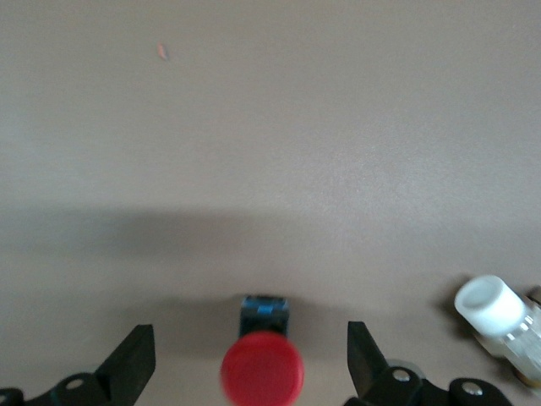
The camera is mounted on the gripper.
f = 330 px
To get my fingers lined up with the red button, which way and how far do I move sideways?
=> right 0.5 cm
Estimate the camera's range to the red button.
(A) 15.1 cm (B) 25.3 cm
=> A
